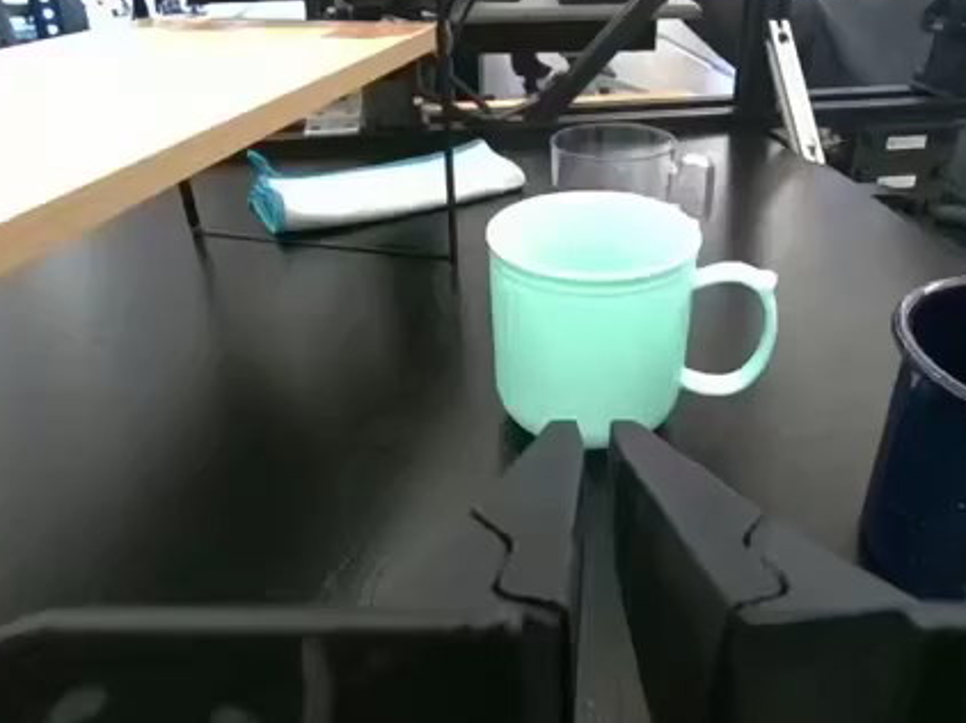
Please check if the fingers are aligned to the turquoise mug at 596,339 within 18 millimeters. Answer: No
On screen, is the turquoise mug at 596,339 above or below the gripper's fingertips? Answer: Above
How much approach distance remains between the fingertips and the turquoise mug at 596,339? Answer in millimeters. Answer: 160 millimeters
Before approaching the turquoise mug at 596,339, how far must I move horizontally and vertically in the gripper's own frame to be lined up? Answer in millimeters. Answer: Right: 14 millimeters and down: 41 millimeters
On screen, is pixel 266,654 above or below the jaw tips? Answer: Below
